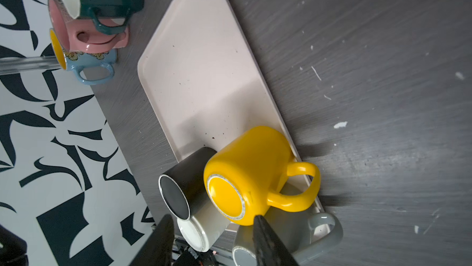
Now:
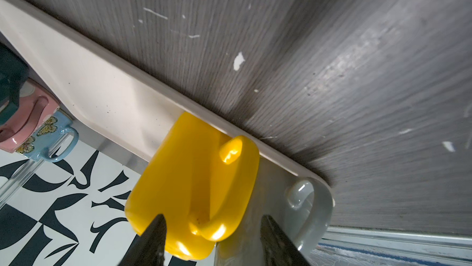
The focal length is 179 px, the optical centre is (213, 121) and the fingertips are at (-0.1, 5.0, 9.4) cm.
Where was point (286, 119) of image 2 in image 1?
[337, 170]
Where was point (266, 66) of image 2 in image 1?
[354, 137]
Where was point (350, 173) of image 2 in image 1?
[348, 226]
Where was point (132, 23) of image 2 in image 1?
[293, 65]
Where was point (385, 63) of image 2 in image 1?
[414, 170]
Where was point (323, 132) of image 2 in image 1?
[354, 190]
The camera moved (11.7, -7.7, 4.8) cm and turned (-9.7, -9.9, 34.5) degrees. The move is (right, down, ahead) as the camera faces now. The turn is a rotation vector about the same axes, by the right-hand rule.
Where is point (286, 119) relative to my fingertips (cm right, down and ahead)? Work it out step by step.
Same point in image 1: (337, 170)
Lens distortion: small
Without the rotation = (337, 170) rotated by (9.7, 9.9, -34.5) degrees = (387, 45)
Parallax in x = 387 - 286 = 101 px
Pixels from centre = 387 - 213 = 174 px
Depth = (focal length · move right - pixels from centre · move ahead) / parallax = (179 · 11.7 - 174 · 4.8) / 101 = (2094.3 - 835.2) / 101 = 1259.1 / 101 = 12.5 cm
Right of the camera = (x - centre x) · depth / focal length = (286 - 213) · 12.5 / 179 = 5.1 cm
Down from the camera = (y - centre y) · depth / focal length = (119 - 121) · 12.5 / 179 = -0.1 cm
From the fingertips = (right, down, depth) - fingertips = (5.1, -0.1, 12.5) - (-0.1, 5.0, 9.4) = (5.2, -5.1, 3.1) cm
Would the fingertips close on that exact spot? no
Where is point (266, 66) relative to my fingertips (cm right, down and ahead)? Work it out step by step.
Same point in image 1: (354, 137)
Lens distortion: small
Without the rotation = (354, 137) rotated by (9.7, 9.9, -34.5) degrees = (389, -3)
Parallax in x = 389 - 266 = 123 px
Pixels from centre = 389 - 213 = 176 px
Depth = (focal length · move right - pixels from centre · move ahead) / parallax = (179 · 11.7 - 176 · 4.8) / 123 = (2094.3 - 844.8) / 123 = 1249.5 / 123 = 10.2 cm
Right of the camera ≈ 3.0 cm
Down from the camera ≈ -2.9 cm
From the fingertips = (right, down, depth) - fingertips = (3.0, -2.9, 10.2) - (-0.1, 5.0, 9.4) = (3.1, -7.9, 0.8) cm
Would the fingertips close on that exact spot? no
